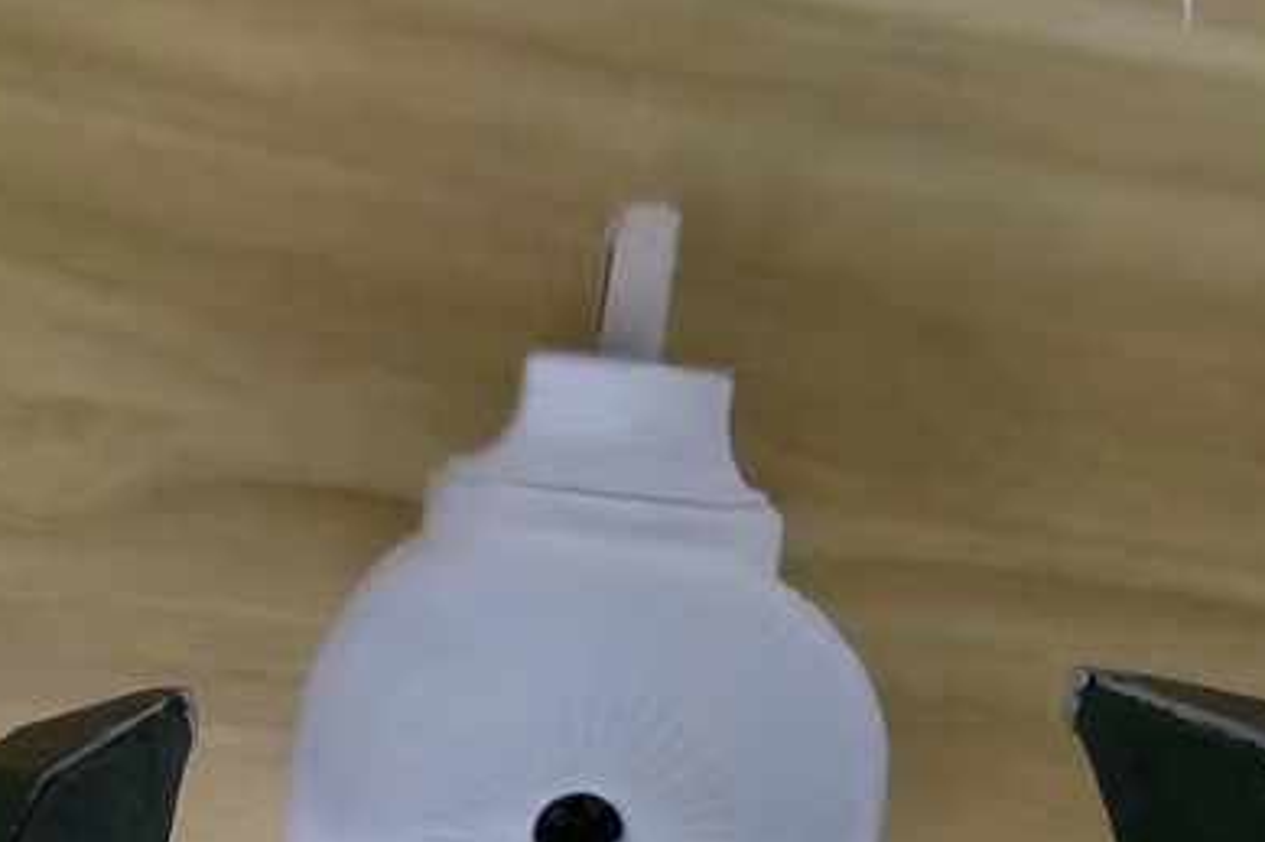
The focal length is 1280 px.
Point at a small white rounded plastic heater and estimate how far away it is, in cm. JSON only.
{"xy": [590, 833], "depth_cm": 11.0}
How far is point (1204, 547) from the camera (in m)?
0.165
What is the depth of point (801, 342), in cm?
15.9
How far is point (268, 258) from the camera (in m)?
0.156
